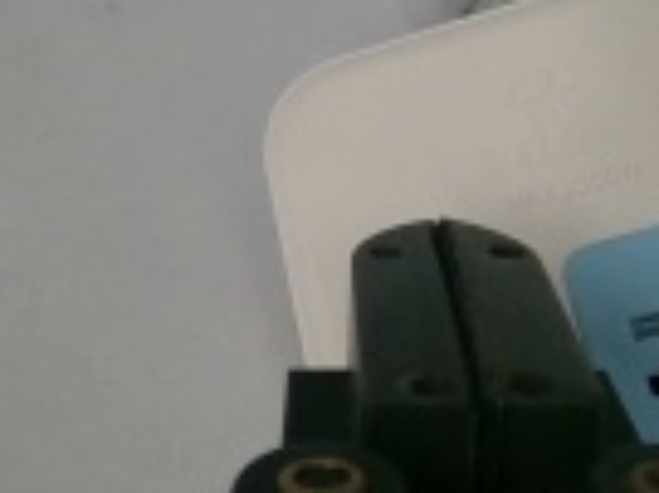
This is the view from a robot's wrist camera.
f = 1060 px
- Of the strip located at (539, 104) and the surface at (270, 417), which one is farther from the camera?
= surface at (270, 417)
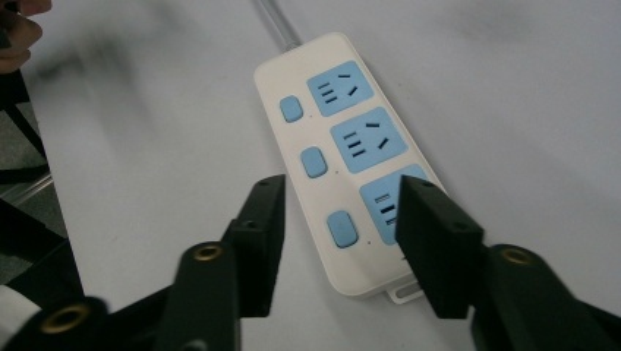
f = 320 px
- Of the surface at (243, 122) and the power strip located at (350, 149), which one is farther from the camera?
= surface at (243, 122)
